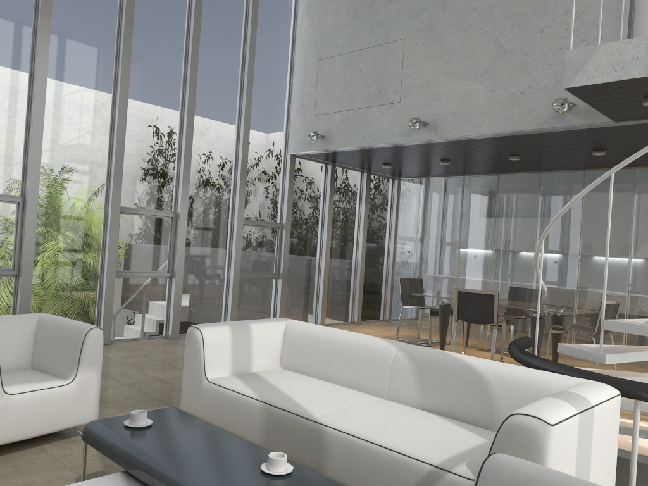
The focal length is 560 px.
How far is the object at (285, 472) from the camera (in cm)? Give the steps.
Opposite edges: (260, 468), (293, 469)
Actual size ≈ 13.3 cm
Size in pixels = √((293 − 260)² + (469 − 468)²) = 33 px
Distance from the camera = focal length × actual size / size in pixels = 560 × 13.3 / 33 = 225.7 cm
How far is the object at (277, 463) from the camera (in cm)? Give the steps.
Opposite edges: (277, 451), (277, 473)
Actual size ≈ 8.7 cm
Size in pixels = 473 − 451 = 22 px
Distance from the camera = focal length × actual size / size in pixels = 560 × 8.7 / 22 = 221.5 cm
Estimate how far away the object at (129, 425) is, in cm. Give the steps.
Opposite edges: (123, 423), (152, 422)
Actual size ≈ 14.1 cm
Size in pixels = √((152 − 123)² + (423 − 422)²) = 29 px
Distance from the camera = focal length × actual size / size in pixels = 560 × 14.1 / 29 = 272.3 cm
